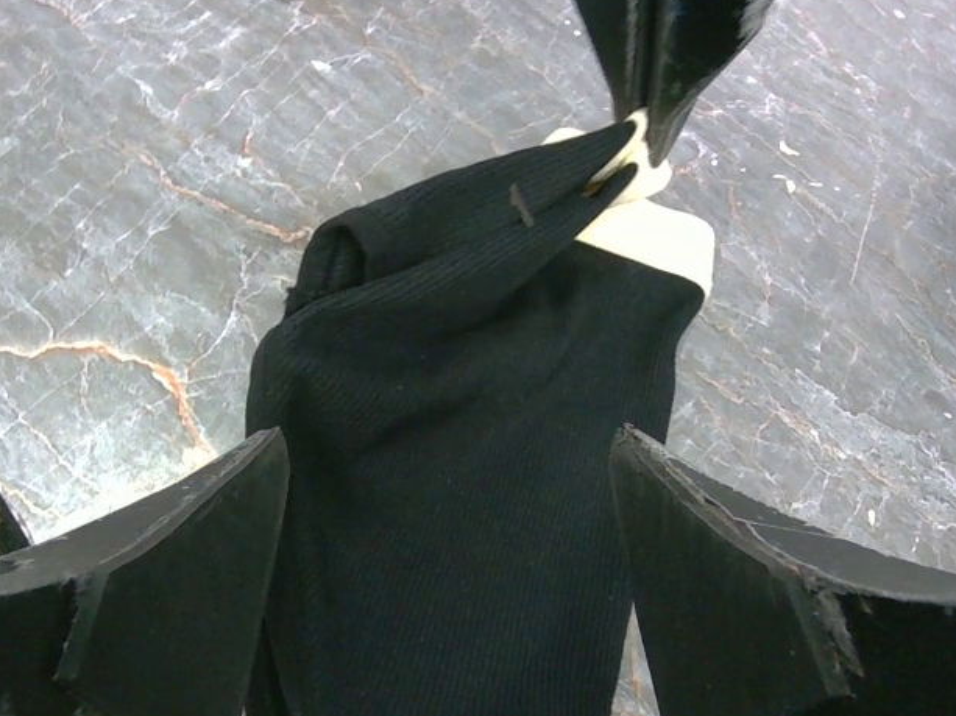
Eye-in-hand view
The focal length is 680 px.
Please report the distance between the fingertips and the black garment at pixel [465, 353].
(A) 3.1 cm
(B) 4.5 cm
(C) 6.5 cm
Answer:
(C)
